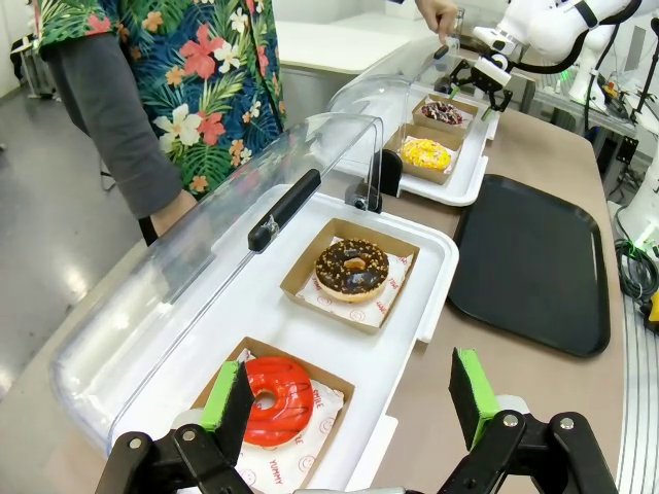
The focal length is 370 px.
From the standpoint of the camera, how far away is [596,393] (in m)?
0.358

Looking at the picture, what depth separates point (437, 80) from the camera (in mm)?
860

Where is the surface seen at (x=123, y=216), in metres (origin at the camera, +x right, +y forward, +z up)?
(-1.127, 1.823, 0.197)

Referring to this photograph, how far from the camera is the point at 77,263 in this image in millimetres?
1572

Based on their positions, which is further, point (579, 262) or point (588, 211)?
point (588, 211)

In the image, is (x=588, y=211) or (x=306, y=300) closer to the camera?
(x=306, y=300)

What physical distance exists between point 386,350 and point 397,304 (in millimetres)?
69

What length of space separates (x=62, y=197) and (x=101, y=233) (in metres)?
0.607

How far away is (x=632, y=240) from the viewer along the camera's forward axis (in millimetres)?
730

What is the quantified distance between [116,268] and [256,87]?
4.462 feet

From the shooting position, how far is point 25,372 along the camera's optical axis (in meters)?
1.070

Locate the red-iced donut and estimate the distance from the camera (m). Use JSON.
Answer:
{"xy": [279, 398], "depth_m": 0.334}

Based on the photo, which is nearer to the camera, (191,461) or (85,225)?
(191,461)

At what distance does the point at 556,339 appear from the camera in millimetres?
419

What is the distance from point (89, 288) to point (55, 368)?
1555 mm

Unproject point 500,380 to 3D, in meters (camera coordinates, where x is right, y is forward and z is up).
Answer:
(0.198, 0.383, -0.147)

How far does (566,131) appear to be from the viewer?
0.855 metres

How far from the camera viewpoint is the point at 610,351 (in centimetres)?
39.9
